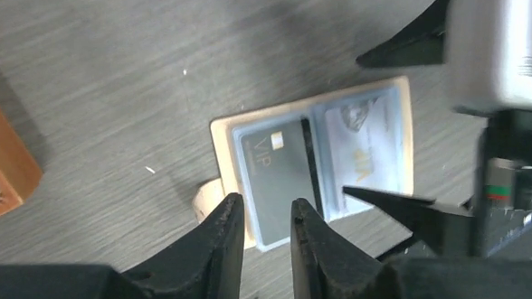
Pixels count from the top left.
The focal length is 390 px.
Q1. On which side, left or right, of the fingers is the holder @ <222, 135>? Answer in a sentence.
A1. With the gripper as reference, the holder @ <222, 135> sits to the left.

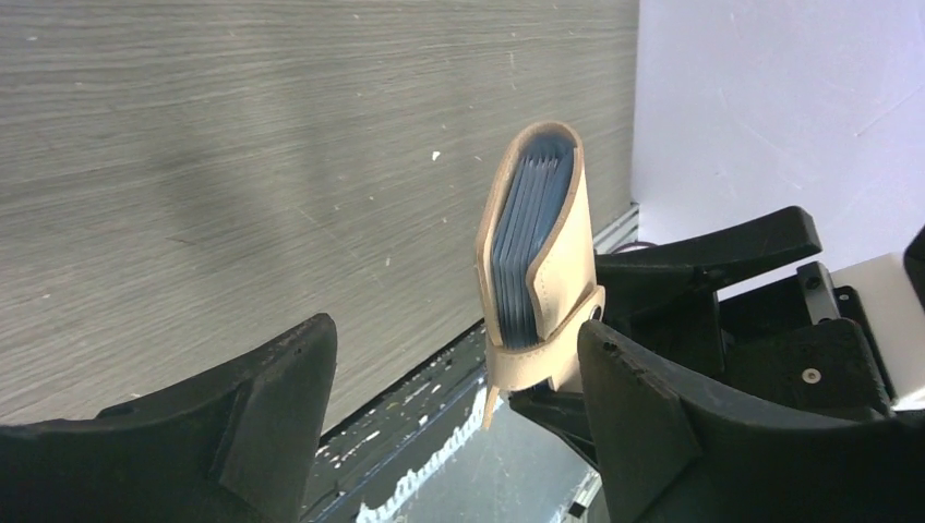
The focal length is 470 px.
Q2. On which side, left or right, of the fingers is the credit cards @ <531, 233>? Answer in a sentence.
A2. With the gripper as reference, the credit cards @ <531, 233> sits to the right.

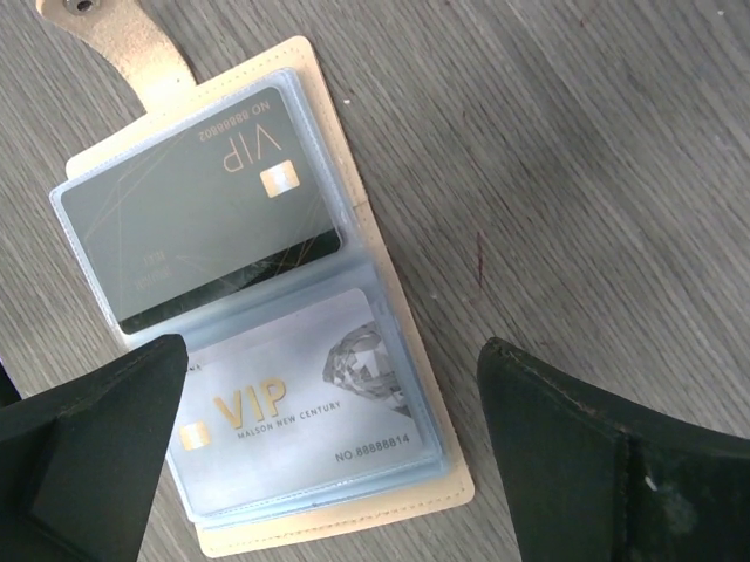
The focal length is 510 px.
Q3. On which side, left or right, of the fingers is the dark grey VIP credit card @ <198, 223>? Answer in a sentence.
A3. With the gripper as reference, the dark grey VIP credit card @ <198, 223> sits to the left.

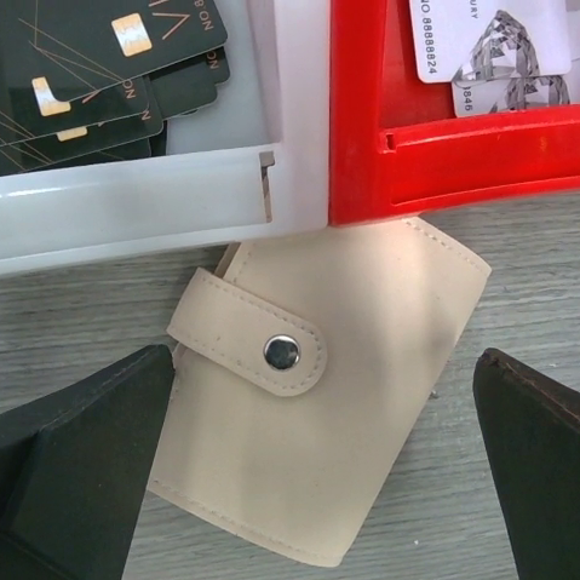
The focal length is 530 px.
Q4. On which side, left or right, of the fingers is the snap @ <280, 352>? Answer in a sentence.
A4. With the gripper as reference, the snap @ <280, 352> sits to the left.

